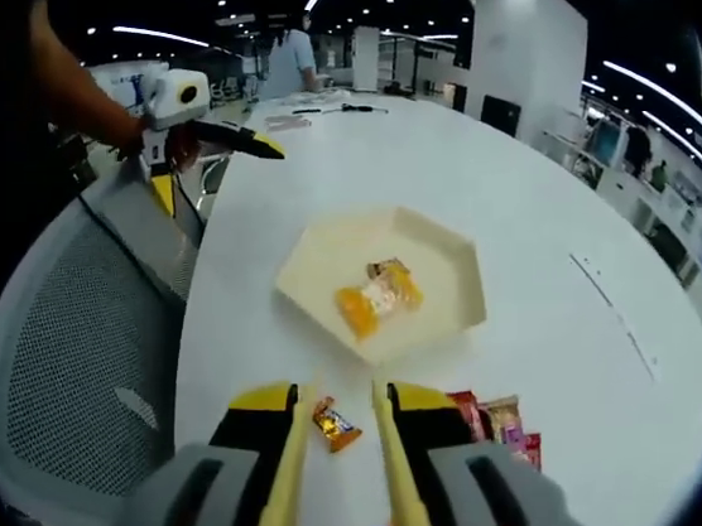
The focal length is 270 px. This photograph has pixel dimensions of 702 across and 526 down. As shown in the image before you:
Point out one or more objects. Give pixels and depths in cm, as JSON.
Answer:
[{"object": "white counter", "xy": [326, 187], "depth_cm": 45.2}, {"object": "small wrapped candy", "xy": [335, 425], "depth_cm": 16.7}, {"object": "hexagonal tray", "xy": [451, 319], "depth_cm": 24.6}]

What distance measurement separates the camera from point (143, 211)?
25.6cm

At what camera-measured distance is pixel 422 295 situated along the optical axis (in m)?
0.264

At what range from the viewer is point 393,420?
79mm

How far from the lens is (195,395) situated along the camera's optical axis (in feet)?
0.590

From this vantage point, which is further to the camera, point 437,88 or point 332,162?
point 437,88

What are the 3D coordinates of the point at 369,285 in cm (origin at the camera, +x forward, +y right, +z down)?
(25.5, 1.8, 2.2)

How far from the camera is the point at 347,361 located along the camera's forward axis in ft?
0.718

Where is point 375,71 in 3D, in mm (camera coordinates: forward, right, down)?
(4973, 597, -4448)

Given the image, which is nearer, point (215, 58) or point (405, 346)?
point (405, 346)

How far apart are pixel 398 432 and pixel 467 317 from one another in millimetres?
194

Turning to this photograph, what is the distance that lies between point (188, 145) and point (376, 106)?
1145 millimetres

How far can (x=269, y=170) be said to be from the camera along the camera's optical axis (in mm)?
508

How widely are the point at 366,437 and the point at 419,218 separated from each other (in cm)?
25.7

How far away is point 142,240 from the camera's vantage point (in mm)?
241

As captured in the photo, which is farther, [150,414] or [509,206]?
[509,206]

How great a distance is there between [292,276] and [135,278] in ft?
0.585

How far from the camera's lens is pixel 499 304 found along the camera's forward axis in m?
0.270
